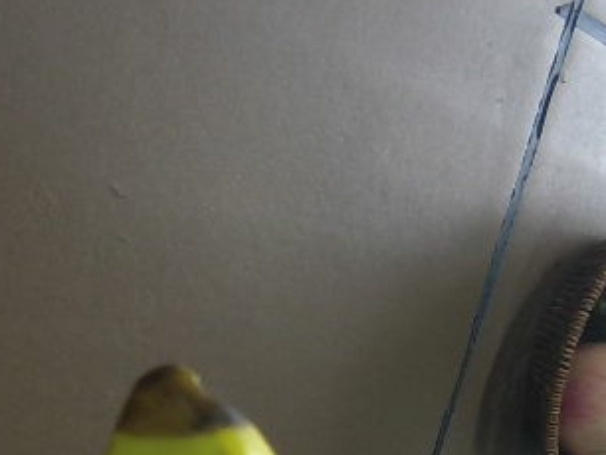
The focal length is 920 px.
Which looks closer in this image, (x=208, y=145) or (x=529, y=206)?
(x=208, y=145)

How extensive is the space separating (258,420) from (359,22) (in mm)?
203

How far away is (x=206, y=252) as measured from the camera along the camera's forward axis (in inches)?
16.57

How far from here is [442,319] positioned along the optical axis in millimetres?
560

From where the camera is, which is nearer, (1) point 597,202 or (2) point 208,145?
(2) point 208,145

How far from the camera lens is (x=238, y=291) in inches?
17.31

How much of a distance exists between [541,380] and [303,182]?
0.247 m

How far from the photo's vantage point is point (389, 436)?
0.548m

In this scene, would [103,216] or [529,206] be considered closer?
[103,216]

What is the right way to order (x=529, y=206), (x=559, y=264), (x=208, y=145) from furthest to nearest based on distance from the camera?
(x=559, y=264) → (x=529, y=206) → (x=208, y=145)

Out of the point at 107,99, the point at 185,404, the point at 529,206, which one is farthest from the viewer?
the point at 529,206

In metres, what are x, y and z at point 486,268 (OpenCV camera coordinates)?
(0.111, 0.026, 0.580)

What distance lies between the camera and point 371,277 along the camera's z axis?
50.6 centimetres

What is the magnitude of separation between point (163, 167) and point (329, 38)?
10.9 cm

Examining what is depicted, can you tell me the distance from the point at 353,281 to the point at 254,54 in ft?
0.461

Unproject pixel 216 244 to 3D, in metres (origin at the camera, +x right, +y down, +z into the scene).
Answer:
(-0.040, 0.008, 0.424)

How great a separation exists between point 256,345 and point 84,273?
0.112m

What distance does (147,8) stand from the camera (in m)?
0.373

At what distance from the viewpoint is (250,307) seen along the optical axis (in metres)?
0.447

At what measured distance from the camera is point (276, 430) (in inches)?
18.82

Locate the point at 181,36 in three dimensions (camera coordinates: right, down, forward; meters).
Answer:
(-0.051, -0.079, 0.388)

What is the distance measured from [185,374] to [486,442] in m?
0.539

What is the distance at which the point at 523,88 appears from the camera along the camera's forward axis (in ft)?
1.852
